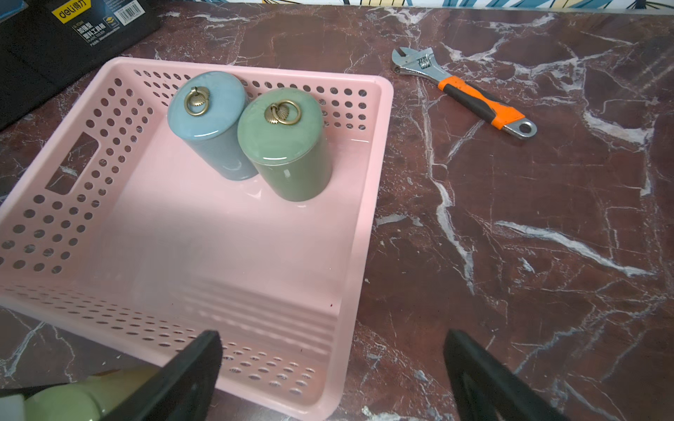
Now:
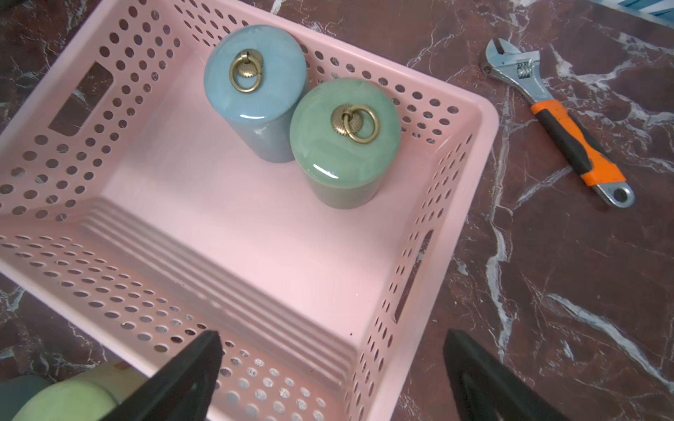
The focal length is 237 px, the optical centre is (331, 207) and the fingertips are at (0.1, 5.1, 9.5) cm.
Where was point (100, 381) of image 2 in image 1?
[87, 388]
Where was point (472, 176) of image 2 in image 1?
[381, 133]
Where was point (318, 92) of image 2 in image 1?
[254, 103]
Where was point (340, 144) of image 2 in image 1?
[275, 131]
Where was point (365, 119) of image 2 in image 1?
[290, 108]
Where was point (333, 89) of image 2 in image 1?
[264, 97]
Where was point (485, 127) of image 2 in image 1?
[383, 94]
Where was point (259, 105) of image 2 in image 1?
[211, 122]
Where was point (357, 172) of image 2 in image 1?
[293, 148]
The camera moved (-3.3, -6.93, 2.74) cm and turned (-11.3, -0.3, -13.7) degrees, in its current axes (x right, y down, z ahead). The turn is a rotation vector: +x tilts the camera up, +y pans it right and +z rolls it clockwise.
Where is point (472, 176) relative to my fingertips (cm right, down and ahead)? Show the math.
Same point in image 1: (381, 133)
Lens distortion: small
With the camera's turn undone = (381, 133) rotated by (11.3, 0.3, 13.7) degrees = (410, 94)
Shift in y = 94 − 176 = -82 px
Pixels from centre = 94 − 207 = -113 px
Depth = (focal length × move down − pixels from centre × move ahead) ÷ shift = (237 × (-6.93) − (-113) × 2.74) ÷ (-82) = (-1642.41 − (-309.62)) ÷ (-82) = -1332.79 ÷ (-82) = 16.3 cm
Right of the camera = (x − centre x) × depth ÷ focal length = (472 − 331) × 16.3 ÷ 237 = 9.7 cm
Down from the camera = (y − centre y) × depth ÷ focal length = (176 − 207) × 16.3 ÷ 237 = -2.1 cm
Offset = (right, down, depth) − fingertips = (9.7, -2.1, 16.3) − (0.1, 5.1, 9.5) = (9.6, -7.2, 6.8) cm
Would the fingertips close on that exact spot? no
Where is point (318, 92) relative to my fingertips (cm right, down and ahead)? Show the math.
Same point in image 1: (254, 103)
Lens distortion: small
With the camera's turn undone = (254, 103) rotated by (11.3, 0.3, 13.7) degrees = (282, 24)
Shift in y = 24 − 92 = -68 px
Pixels from centre = 24 − 207 = -183 px
Depth = (focal length × move down − pixels from centre × move ahead) ÷ shift = (237 × (-6.93) − (-183) × 2.74) ÷ (-68) = (-1642.41 − (-501.42)) ÷ (-68) = -1140.99 ÷ (-68) = 16.8 cm
Right of the camera ≈ -0.9 cm
Down from the camera ≈ -7.6 cm
Offset = (right, down, depth) − fingertips = (-0.9, -7.6, 16.8) − (0.1, 5.1, 9.5) = (-1.0, -12.7, 7.3) cm
Would the fingertips close on that exact spot? no
